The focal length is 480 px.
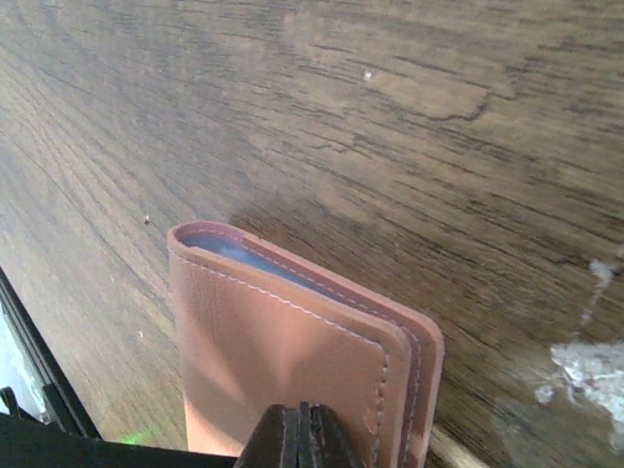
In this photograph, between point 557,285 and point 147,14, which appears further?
point 147,14

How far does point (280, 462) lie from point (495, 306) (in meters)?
0.041

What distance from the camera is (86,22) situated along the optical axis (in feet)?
0.562

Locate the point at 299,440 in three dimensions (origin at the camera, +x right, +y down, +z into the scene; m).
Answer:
(-0.002, 0.034, 0.078)

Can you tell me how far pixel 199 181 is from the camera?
13.8cm

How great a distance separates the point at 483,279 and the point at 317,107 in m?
0.045

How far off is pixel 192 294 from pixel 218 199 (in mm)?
31

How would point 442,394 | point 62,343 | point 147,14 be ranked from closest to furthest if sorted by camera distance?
point 442,394 < point 147,14 < point 62,343

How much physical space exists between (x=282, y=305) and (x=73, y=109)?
16.0 centimetres

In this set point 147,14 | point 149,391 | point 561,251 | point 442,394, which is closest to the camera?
point 561,251

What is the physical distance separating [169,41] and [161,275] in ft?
0.268

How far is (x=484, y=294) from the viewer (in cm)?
7.9

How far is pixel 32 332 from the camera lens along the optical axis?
44.8cm

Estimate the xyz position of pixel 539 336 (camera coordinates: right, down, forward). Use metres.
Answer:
(0.034, 0.015, 0.073)

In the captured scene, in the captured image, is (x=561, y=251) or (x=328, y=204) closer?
(x=561, y=251)

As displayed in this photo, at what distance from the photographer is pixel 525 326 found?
0.245 ft

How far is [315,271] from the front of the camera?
10.4 centimetres

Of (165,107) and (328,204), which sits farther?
(165,107)

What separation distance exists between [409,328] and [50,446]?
0.069 m

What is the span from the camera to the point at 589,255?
0.066 metres

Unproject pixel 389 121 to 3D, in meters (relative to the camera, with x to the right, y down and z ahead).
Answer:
(0.013, -0.019, 0.085)

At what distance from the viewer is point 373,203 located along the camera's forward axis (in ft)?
0.301

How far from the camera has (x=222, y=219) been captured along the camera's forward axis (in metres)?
0.133
